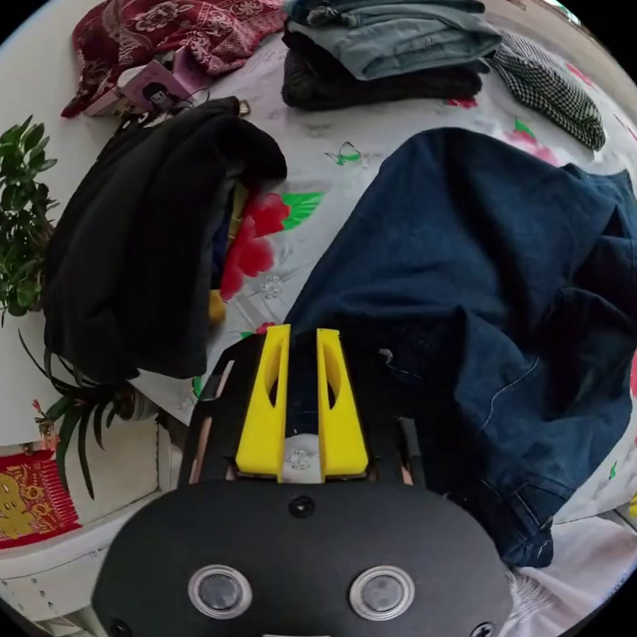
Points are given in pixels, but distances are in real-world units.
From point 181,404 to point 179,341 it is 18.7 cm.
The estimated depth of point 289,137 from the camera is 37.6 cm.
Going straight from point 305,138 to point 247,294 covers 32.3 cm.
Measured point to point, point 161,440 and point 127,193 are 240.2 cm apart.
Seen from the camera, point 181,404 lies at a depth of 35.8 cm.
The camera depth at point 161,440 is 168.2 cm.
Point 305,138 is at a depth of 36.7 cm.
